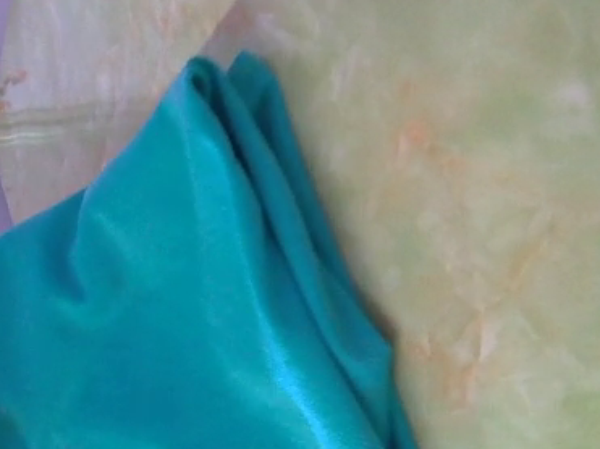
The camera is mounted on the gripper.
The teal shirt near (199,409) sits 0.242 meters from the camera.
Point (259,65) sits 0.232 meters from the camera.
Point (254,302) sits 0.206 meters from the camera.
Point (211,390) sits 0.237 meters from the camera.
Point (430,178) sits 0.180 meters from the camera.
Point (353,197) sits 0.210 meters from the camera.
